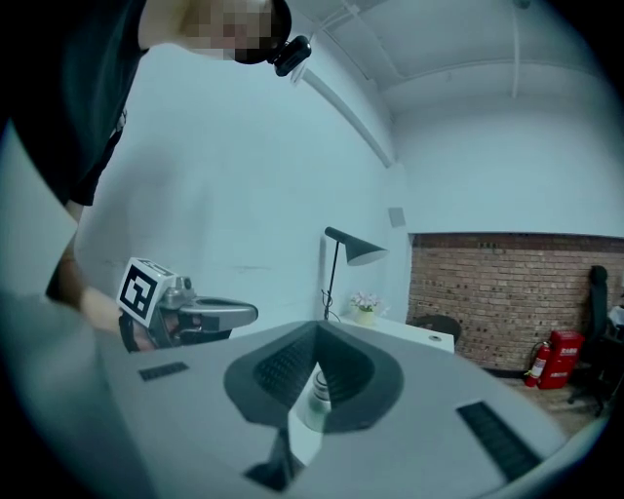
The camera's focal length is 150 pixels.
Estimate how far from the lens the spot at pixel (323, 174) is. 73.0 cm.
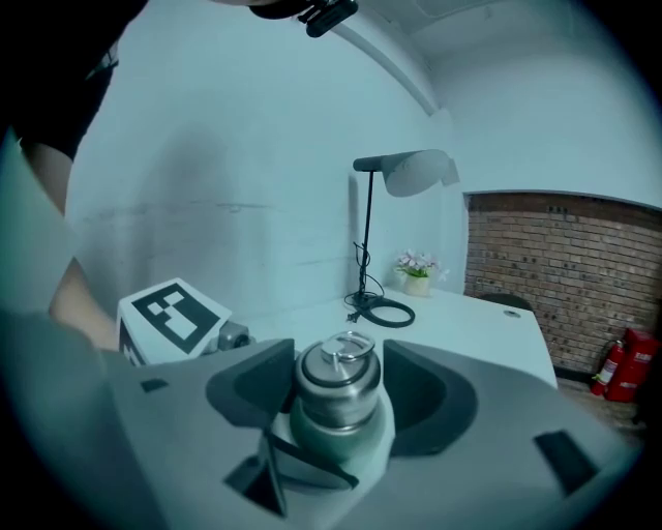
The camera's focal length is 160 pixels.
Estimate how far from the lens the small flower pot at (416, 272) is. 56.0 cm.
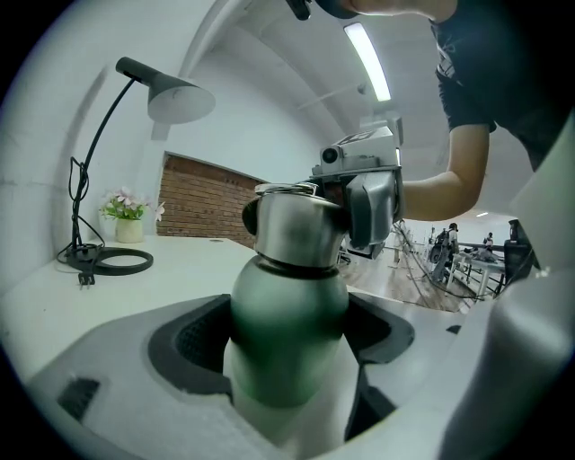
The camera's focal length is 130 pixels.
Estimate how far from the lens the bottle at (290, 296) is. 6.8 cm.
